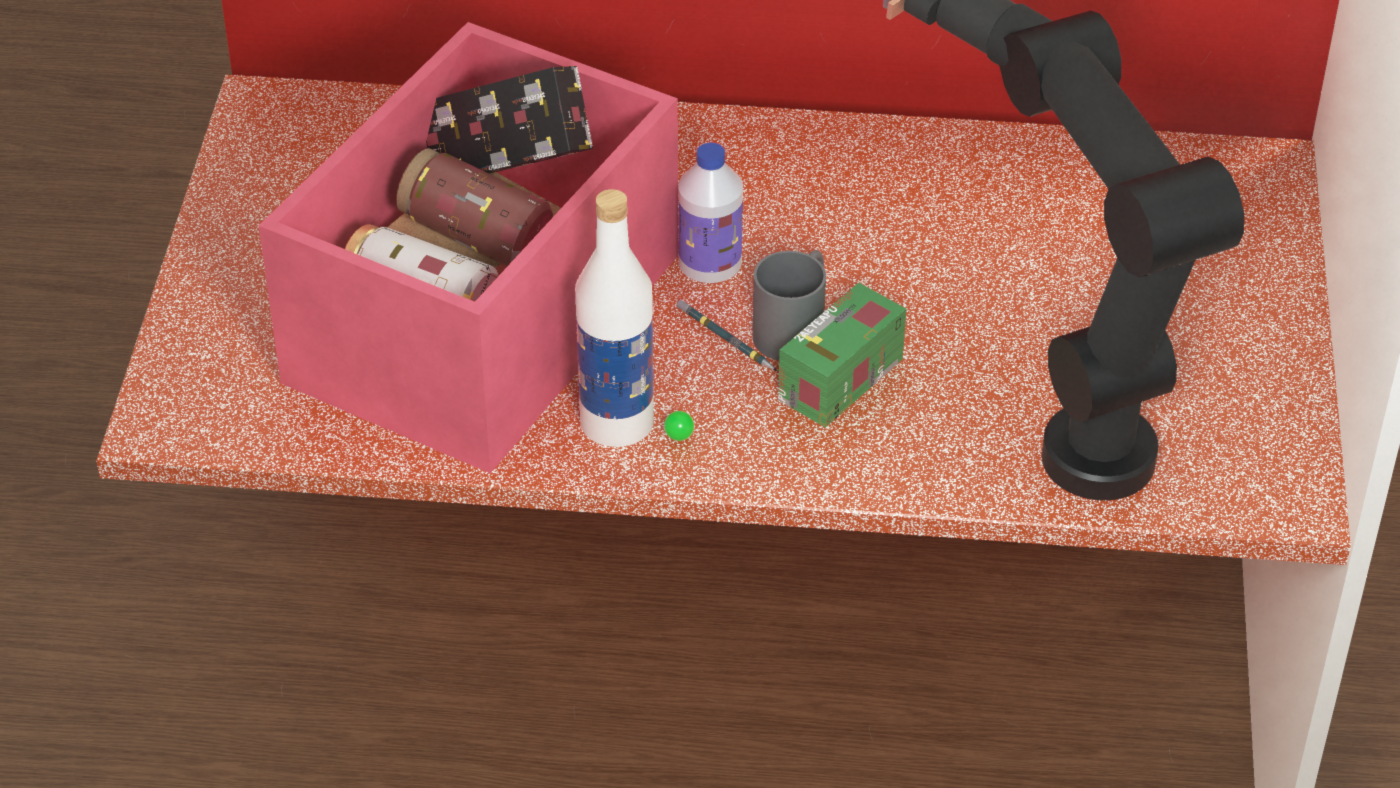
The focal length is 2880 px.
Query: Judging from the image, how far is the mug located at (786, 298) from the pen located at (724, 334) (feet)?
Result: About 0.4 ft
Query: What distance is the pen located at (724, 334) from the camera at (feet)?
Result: About 10.0 ft
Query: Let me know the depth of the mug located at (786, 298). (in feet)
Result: About 9.8 ft
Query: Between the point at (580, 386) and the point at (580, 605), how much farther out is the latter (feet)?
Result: About 2.3 ft
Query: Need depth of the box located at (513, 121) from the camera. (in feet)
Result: About 9.9 ft
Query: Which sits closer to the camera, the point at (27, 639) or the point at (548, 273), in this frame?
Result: The point at (548, 273)
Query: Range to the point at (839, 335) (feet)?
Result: About 9.7 ft
